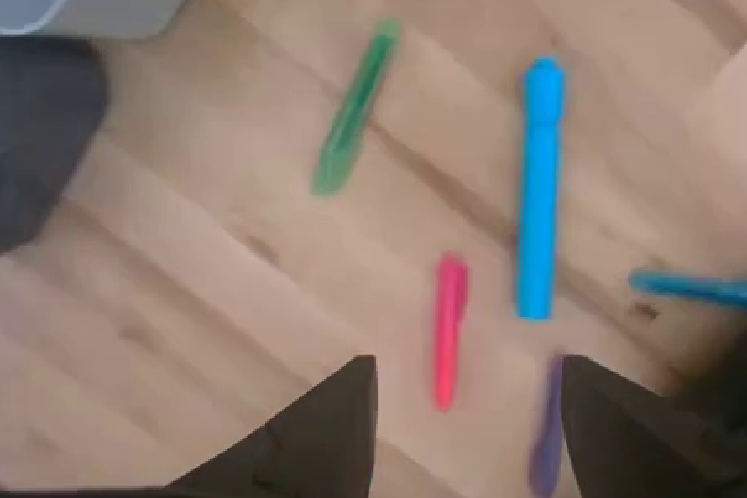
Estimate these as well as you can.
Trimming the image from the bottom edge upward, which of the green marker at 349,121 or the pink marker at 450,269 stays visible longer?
the green marker
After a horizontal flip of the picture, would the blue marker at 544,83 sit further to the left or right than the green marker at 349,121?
left
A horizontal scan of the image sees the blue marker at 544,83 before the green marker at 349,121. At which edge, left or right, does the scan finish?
left
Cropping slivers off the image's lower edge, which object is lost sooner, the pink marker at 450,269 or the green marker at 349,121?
the pink marker
